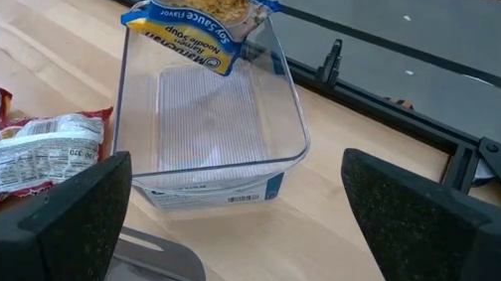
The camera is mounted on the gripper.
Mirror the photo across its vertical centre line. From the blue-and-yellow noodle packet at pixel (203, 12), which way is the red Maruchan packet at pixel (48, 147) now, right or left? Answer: Right.
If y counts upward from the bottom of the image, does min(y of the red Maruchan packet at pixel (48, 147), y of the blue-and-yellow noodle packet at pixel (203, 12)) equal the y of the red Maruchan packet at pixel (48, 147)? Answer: Yes.
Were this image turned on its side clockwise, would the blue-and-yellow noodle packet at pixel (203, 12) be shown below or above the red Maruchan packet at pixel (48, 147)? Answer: Below.
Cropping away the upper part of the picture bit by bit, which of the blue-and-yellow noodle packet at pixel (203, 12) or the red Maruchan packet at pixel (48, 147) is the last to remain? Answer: The red Maruchan packet.
